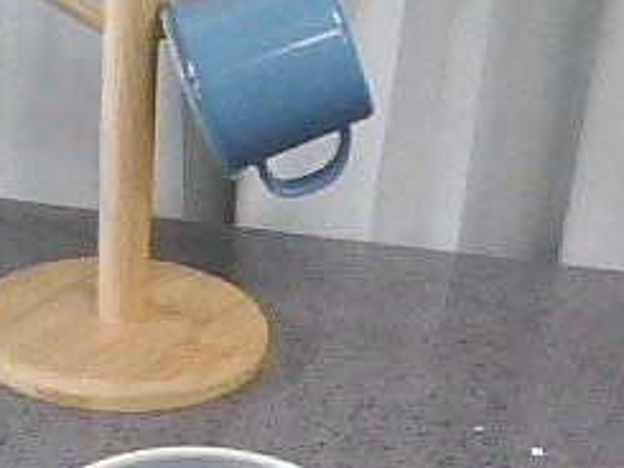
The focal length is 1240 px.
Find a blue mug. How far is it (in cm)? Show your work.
Location: (268, 64)
Endpoints: (193, 112), (358, 57)
Size in pixels = √((358 - 193)² + (112 - 57)²) = 174 px
Actual size ≈ 6.8 cm
Distance = focal length × actual size / size in pixels = 1240 × 6.8 / 174 = 48.5 cm
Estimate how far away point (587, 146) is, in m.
0.672
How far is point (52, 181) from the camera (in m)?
0.698
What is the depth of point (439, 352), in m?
0.589
